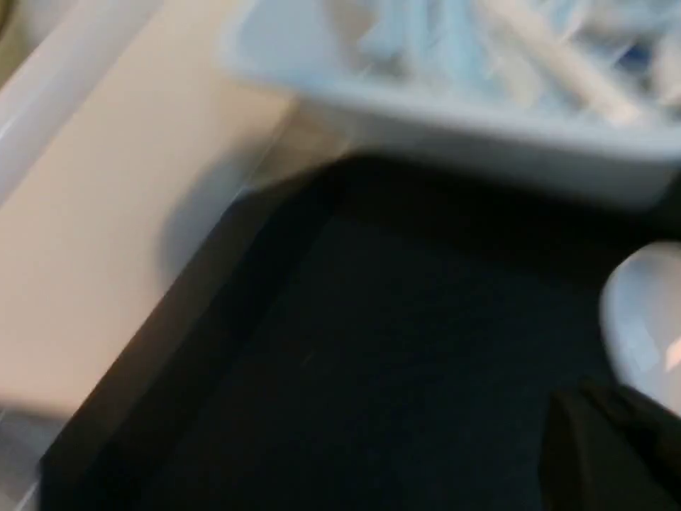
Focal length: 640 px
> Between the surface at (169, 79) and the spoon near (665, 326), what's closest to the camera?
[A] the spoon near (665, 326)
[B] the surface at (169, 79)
[A] the spoon near (665, 326)
